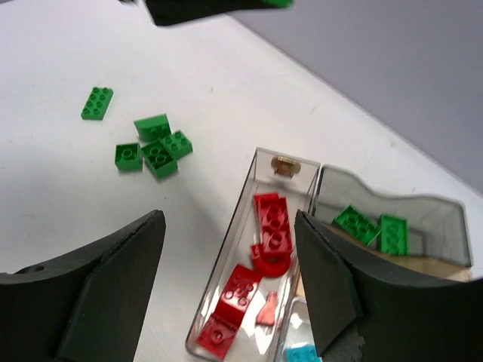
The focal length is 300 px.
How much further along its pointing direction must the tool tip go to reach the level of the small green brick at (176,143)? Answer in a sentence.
Looking down the gripper's axis, the fingertips are behind the small green brick at (176,143) by 22.7 centimetres.
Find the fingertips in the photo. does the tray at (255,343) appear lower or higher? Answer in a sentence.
The tray at (255,343) is lower in the photo.
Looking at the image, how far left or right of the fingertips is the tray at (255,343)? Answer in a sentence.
Compared with the fingertips, the tray at (255,343) sits off to the side by 2.1 centimetres right.
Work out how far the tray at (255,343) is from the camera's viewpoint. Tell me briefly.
The tray at (255,343) sits 30.4 centimetres from the camera.
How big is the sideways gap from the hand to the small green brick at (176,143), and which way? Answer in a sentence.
For the fingers to line up with the small green brick at (176,143), the hand should shift 8.7 centimetres left.
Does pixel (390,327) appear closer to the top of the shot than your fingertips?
No.
